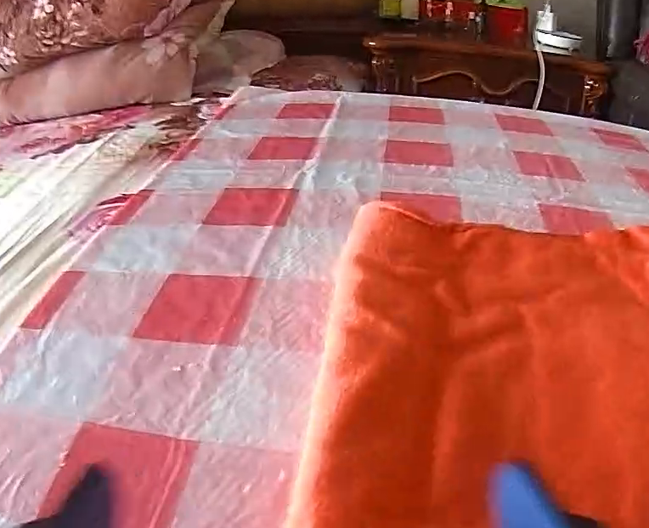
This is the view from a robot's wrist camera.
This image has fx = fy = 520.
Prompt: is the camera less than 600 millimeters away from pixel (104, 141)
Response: nope

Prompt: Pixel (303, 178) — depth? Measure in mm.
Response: about 398 millimeters

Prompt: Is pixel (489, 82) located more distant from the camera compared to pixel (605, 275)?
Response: yep

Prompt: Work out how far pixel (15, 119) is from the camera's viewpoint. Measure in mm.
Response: about 1073 millimeters

